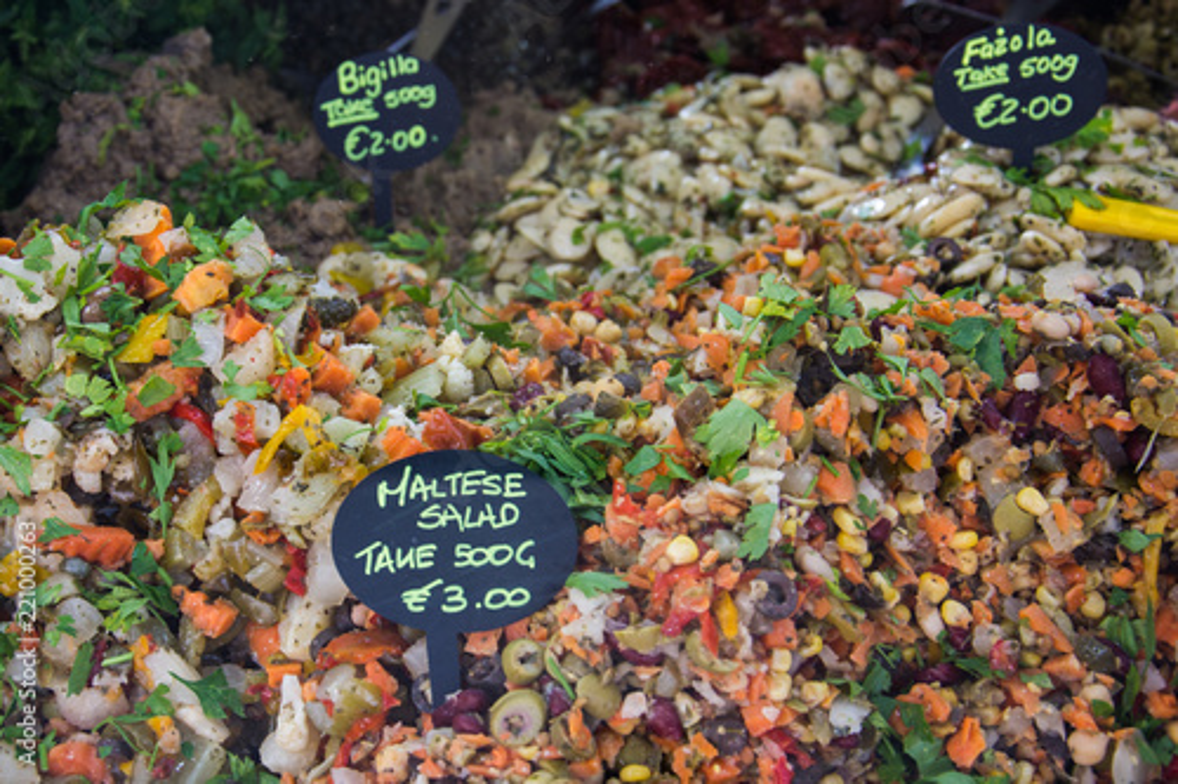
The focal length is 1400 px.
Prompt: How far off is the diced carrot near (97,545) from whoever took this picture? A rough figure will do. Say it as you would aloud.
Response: Fifty-one centimetres.

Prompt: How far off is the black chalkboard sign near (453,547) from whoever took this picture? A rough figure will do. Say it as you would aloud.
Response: Forty-nine centimetres.

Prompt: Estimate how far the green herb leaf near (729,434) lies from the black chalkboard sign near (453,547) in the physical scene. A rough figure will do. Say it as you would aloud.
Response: Eleven centimetres.

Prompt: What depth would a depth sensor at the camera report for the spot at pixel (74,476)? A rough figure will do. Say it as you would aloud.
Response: Fifty-two centimetres.

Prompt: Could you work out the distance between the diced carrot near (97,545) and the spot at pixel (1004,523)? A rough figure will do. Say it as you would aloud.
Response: Thirty-four centimetres.

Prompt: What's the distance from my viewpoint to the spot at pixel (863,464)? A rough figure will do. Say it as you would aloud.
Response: Fifty-three centimetres.

